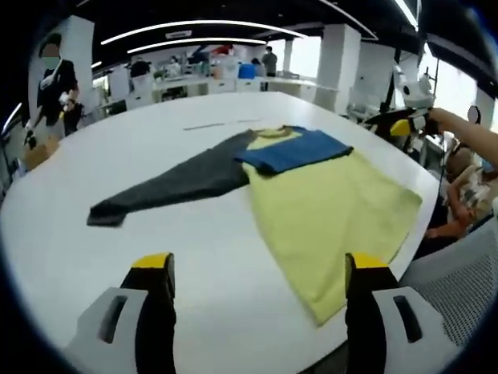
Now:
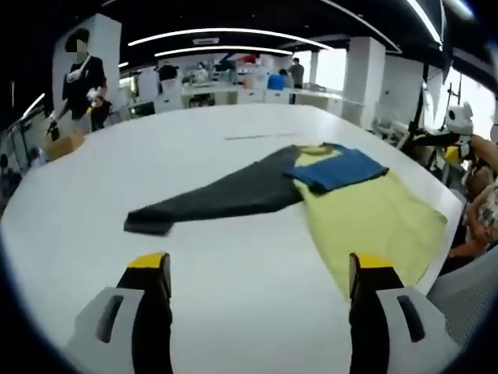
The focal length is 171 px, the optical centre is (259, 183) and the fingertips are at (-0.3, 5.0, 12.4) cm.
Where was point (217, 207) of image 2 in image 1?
[166, 195]
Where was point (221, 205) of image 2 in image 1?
[169, 193]
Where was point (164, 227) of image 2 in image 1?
[118, 218]
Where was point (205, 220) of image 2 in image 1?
[155, 208]
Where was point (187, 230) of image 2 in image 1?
[138, 219]
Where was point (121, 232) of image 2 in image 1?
[85, 226]
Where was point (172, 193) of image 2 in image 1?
[128, 186]
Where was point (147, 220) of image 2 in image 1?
[105, 213]
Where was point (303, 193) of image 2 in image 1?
[249, 176]
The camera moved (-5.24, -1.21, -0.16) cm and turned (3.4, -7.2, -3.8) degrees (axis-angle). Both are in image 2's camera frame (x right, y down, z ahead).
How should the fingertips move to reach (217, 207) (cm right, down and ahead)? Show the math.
Same point in image 1: (166, 195)
Lens distortion: too large to triangulate
Depth ≈ 25.3 cm
Right of the camera ≈ -6.3 cm
Down from the camera ≈ 3.7 cm
Offset = (right, down, depth) - fingertips = (-6.3, 3.7, 25.3) - (-0.3, 5.0, 12.4) = (-6.0, -1.3, 12.9) cm
Between the fingers? no
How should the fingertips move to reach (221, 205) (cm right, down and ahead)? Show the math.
Same point in image 1: (169, 193)
Lens distortion: too large to triangulate
Depth ≈ 25.7 cm
Right of the camera ≈ -5.8 cm
Down from the camera ≈ 3.5 cm
Offset = (right, down, depth) - fingertips = (-5.8, 3.5, 25.7) - (-0.3, 5.0, 12.4) = (-5.5, -1.5, 13.3) cm
Between the fingers? no
